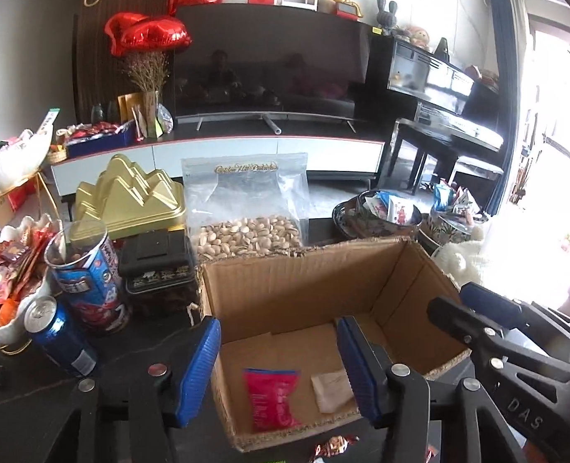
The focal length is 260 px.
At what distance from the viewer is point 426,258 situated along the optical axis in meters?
0.252

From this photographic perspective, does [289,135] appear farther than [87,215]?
Yes

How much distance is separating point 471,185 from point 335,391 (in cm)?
234.0

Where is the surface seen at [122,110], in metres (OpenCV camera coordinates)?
(-0.920, -0.724, 1.137)

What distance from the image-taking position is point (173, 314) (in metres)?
0.333

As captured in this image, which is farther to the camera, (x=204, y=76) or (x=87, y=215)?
(x=204, y=76)

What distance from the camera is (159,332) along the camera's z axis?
30.4 cm

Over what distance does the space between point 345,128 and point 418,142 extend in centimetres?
64.3

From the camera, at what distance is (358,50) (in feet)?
4.234

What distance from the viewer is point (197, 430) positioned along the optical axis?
0.207 m

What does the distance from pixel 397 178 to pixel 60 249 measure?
2.228 metres

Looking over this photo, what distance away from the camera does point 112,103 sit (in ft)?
3.712

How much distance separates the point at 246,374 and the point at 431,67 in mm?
1989

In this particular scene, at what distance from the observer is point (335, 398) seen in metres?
0.247

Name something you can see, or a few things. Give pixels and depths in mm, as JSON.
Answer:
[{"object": "pink snack packet", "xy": [272, 400], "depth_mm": 230}, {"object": "open cardboard box", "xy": [302, 277], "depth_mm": 256}, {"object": "pistachio bag", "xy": [246, 207], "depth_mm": 425}, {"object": "pale wrapper", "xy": [331, 389], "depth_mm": 256}, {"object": "foil-wrapped candy", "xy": [333, 445], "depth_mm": 193}]

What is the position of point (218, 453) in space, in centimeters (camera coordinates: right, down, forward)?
(-7.0, 23.4, 18.8)

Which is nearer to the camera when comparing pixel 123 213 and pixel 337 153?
pixel 123 213

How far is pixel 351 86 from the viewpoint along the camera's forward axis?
145.4cm
